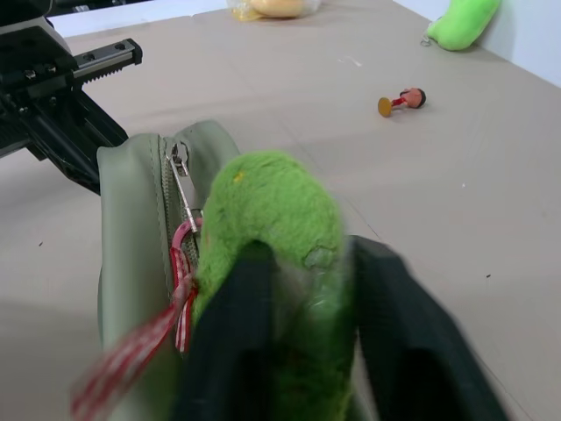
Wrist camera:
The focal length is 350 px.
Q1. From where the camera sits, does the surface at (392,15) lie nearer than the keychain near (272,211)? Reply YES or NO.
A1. NO

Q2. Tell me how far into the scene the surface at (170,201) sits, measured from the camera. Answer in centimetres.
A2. 13.6 centimeters

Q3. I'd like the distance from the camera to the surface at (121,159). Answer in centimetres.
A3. 13.5 centimeters

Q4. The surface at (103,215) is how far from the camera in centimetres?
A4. 12.5 centimeters

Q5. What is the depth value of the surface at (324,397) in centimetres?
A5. 8.0 centimeters

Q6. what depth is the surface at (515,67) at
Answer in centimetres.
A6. 49.2 centimeters

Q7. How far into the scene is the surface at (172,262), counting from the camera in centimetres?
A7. 12.4 centimeters

